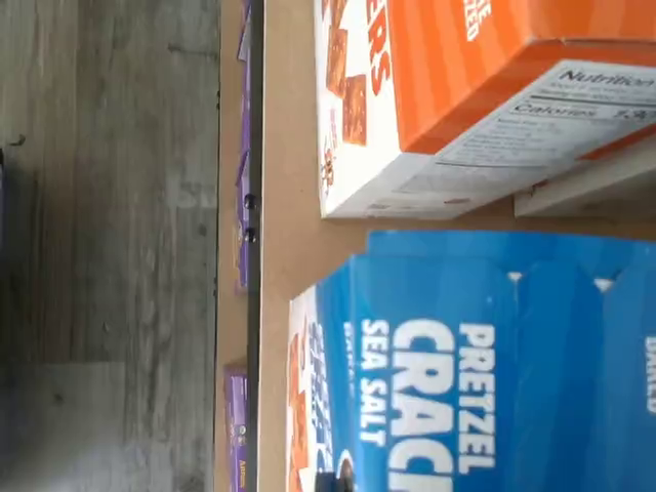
### Find an orange box. Give the pixel, then the depth in meters.
(451,92), 0.160 m

### Tell me how far into the scene the spot at pixel (136,154) sits, measured from the camera. (in meters) Leave out the unit.
1.044

### Find the grey wood floor. Give the pixel, then the depth in meters.
(104,247), 1.013 m

### The spot at pixel (205,327) closer than 0.6 m to the lens?
no

